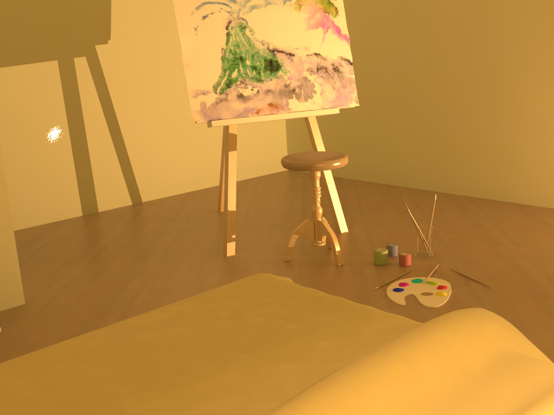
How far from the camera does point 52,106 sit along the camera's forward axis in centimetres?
468

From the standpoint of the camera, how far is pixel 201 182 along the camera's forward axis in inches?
220

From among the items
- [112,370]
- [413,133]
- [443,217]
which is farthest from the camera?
[413,133]

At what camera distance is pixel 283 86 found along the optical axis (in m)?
3.88

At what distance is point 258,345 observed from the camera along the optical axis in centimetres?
167

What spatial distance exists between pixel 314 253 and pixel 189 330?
201 centimetres

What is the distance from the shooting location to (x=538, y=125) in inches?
171

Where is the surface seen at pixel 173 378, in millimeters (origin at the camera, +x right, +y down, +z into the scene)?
(-229, 379, 1530)

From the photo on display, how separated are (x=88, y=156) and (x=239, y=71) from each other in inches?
64.4

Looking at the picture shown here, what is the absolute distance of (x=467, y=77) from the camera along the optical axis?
4664 mm

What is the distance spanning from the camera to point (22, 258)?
3.99 m

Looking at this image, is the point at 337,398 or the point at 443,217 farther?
the point at 443,217

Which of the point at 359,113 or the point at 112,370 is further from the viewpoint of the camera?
the point at 359,113

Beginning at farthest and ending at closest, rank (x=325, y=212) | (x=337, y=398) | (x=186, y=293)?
(x=325, y=212) → (x=186, y=293) → (x=337, y=398)

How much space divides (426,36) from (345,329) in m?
3.58

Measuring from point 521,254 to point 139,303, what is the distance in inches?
76.6

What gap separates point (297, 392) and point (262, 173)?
464cm

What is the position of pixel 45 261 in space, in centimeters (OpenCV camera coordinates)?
(-129, 30, 391)

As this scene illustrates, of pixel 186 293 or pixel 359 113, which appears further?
pixel 359 113

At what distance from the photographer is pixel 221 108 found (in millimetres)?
3717

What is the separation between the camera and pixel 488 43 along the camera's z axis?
4499 mm

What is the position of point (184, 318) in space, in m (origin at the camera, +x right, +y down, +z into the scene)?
(-0.25, 0.30, 1.86)

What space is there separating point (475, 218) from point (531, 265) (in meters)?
0.94
